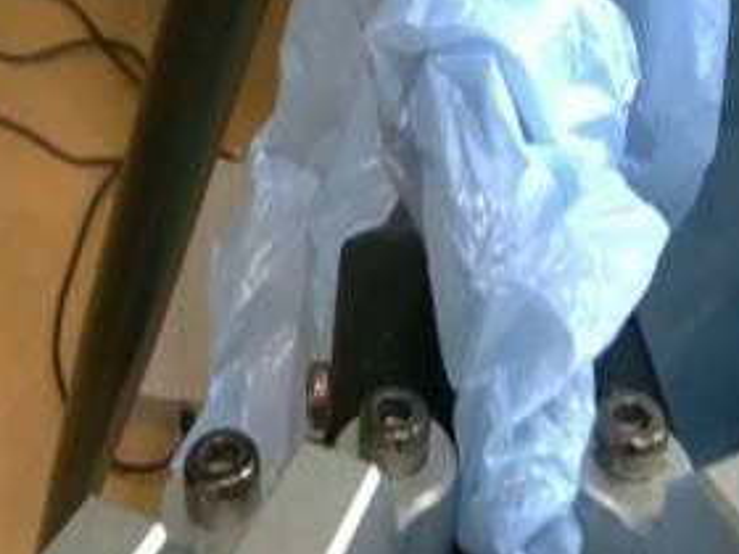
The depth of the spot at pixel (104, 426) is 57.0cm.
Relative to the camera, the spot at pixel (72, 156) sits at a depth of 103.0cm.
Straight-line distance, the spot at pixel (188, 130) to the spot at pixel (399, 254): 34.1cm.
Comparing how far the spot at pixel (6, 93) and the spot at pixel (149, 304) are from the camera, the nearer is the spot at pixel (149, 304).
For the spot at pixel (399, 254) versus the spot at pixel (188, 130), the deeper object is the spot at pixel (188, 130).
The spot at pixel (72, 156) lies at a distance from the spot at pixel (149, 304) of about 58.3cm.
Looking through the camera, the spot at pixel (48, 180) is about 100.4cm away.
